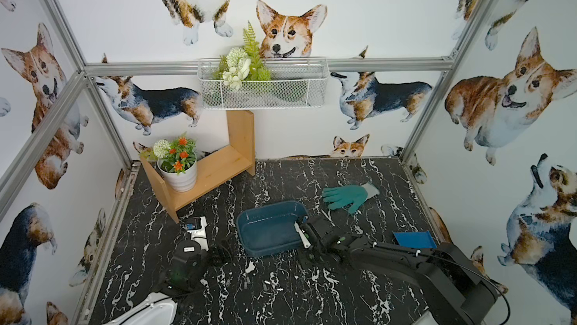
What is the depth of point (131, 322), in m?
0.511
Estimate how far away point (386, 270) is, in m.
0.579
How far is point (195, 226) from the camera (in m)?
0.754
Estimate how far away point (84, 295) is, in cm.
93.3
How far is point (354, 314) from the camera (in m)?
0.844
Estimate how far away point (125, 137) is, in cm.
116.4
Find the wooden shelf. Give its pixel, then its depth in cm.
(219, 166), 116.2 cm
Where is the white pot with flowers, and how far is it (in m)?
(176, 158), 0.944 m
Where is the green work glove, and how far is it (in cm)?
(355, 196), 110.1 cm
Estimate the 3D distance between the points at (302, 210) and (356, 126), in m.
0.434
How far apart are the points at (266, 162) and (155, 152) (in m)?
0.469
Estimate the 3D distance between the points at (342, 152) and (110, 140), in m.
0.950
